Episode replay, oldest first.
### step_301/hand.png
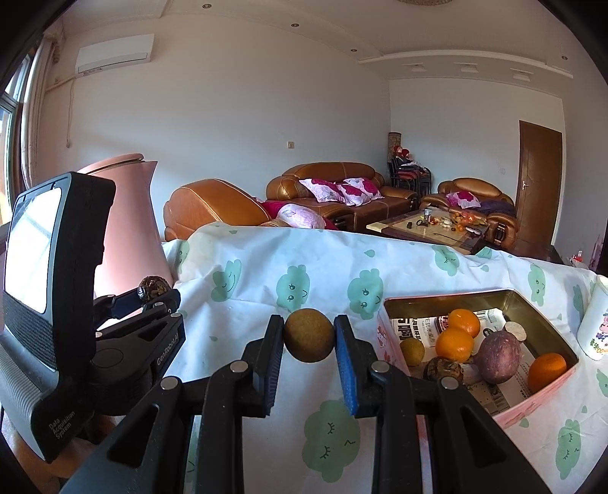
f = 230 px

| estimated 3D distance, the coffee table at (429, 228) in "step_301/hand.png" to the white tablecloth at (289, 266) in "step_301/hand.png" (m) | 1.7 |
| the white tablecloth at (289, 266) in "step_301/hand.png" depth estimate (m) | 0.3 |
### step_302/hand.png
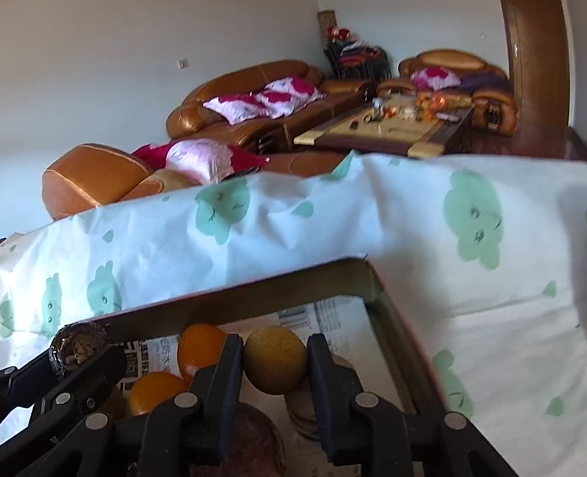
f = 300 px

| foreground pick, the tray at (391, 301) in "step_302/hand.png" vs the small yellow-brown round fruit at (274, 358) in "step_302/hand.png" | small yellow-brown round fruit |
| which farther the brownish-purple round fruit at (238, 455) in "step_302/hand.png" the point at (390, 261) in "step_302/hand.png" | point at (390, 261) in "step_302/hand.png" |
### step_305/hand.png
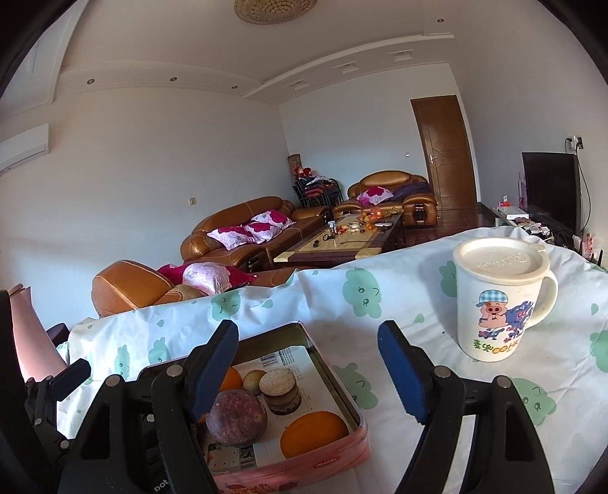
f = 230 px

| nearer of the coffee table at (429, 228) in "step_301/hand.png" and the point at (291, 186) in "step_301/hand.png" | coffee table at (429, 228) in "step_301/hand.png" |
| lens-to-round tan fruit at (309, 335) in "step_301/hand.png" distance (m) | 0.1 |
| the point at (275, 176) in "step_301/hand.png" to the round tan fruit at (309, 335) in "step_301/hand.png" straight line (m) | 2.8 |
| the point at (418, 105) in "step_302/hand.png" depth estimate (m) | 1.7 |
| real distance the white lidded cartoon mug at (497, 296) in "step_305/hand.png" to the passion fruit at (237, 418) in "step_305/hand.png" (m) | 0.2 |
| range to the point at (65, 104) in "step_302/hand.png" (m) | 1.6 |
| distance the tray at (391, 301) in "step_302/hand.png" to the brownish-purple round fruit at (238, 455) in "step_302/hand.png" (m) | 0.1 |
